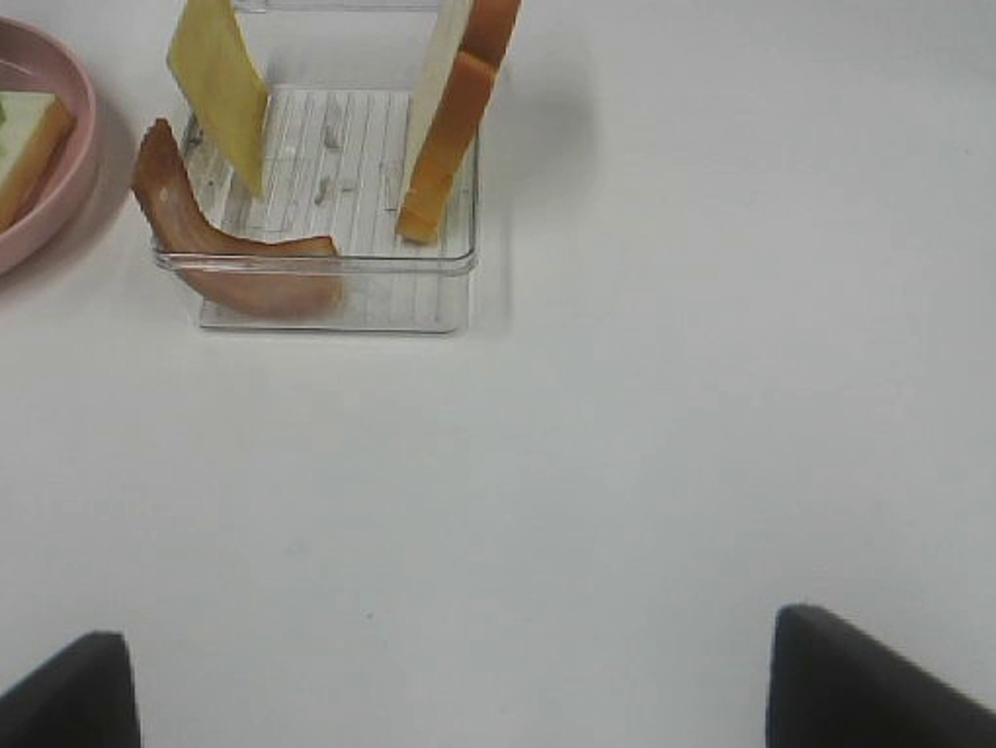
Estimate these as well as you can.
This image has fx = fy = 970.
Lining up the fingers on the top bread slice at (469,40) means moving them 0.019 metres to the right and 0.079 metres up.
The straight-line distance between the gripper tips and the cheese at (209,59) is 0.405 metres.
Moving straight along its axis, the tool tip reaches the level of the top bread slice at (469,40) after 0.303 metres.
